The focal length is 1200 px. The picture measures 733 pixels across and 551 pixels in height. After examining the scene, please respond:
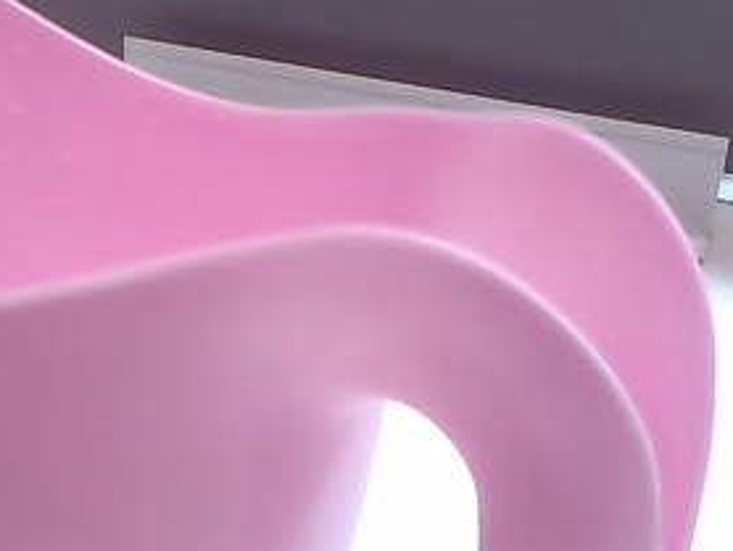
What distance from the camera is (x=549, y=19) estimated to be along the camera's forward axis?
675mm

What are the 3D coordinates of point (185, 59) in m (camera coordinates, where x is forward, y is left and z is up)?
(0.730, 0.111, 0.134)

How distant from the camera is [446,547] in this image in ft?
1.39

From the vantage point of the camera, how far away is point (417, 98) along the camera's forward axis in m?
0.69

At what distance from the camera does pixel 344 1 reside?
710 mm

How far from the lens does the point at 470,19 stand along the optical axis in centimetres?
69.0

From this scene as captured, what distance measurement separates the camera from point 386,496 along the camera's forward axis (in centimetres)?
44.5

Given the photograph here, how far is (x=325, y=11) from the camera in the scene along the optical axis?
2.353ft

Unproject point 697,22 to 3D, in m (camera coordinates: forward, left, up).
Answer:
(0.650, -0.177, 0.136)

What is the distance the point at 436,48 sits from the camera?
0.70m

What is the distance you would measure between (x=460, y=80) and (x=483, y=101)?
0.076 ft

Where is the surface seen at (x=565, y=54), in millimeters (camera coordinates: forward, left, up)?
(681, -112, 125)

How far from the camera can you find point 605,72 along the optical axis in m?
0.68
